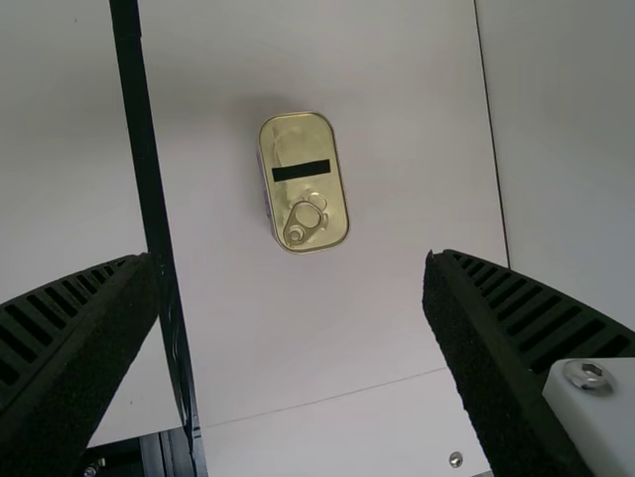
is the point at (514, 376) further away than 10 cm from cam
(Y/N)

N

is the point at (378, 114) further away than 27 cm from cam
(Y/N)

Y

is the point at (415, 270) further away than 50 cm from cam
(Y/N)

N

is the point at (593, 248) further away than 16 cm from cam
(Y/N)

Y

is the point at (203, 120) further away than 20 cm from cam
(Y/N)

Y

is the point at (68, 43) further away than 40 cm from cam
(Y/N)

N

